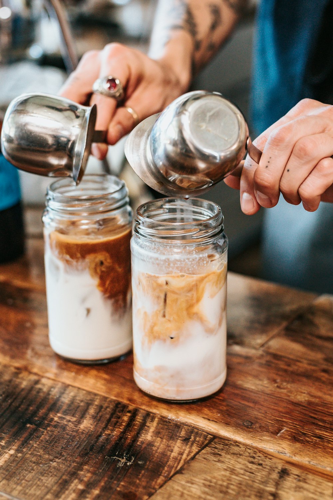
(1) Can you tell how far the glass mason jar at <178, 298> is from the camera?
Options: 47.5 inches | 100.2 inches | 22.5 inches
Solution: 22.5 inches
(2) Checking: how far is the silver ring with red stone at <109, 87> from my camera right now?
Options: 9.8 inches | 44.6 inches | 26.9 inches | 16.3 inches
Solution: 26.9 inches
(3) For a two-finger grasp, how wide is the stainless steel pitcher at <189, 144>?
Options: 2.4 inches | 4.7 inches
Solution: 2.4 inches
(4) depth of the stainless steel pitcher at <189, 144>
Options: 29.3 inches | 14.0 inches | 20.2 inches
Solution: 20.2 inches
